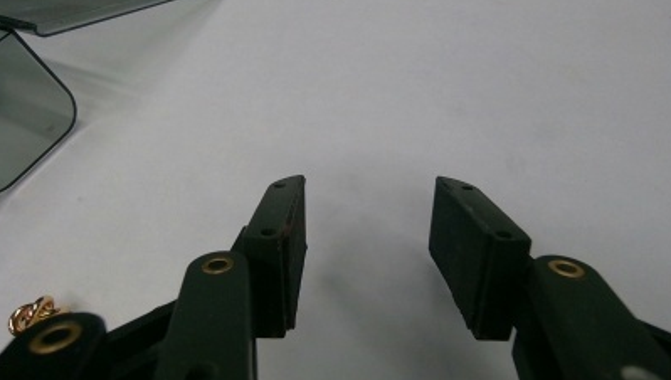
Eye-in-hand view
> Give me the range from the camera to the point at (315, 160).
Approximately 14.2 cm.
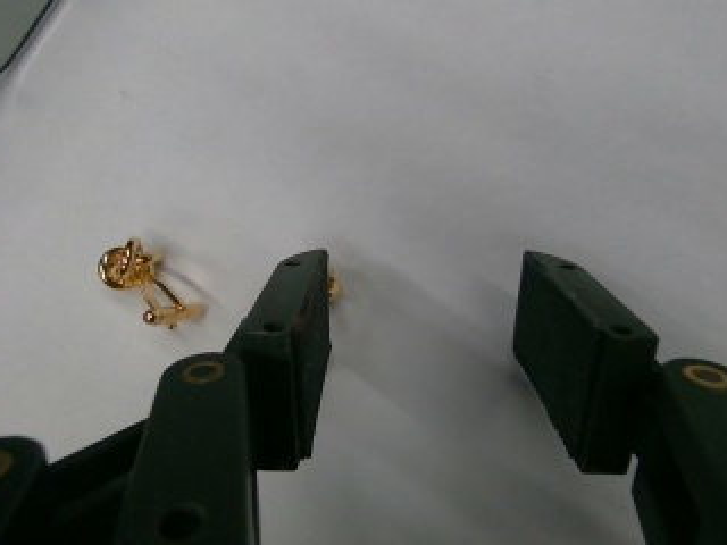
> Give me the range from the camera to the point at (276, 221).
Approximately 12.6 cm.
